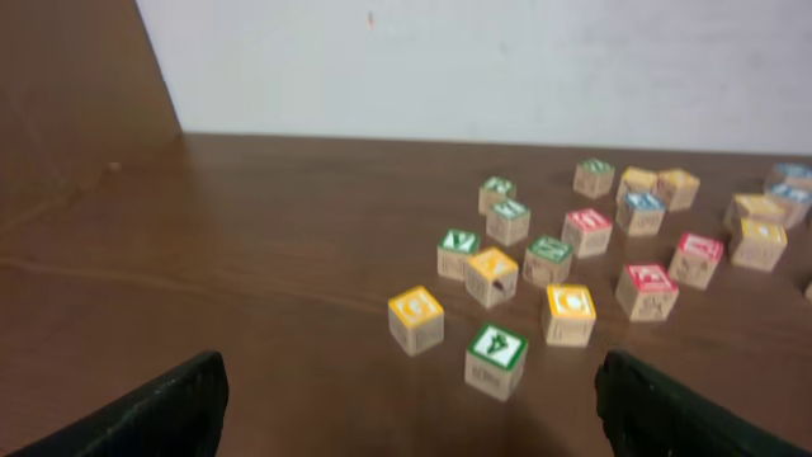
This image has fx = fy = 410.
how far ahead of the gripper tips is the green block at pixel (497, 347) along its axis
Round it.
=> Around 13 cm forward.
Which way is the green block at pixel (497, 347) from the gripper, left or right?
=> Right.
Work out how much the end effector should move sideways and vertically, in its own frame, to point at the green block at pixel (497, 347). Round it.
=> You'd move 6 cm right and 11 cm down.
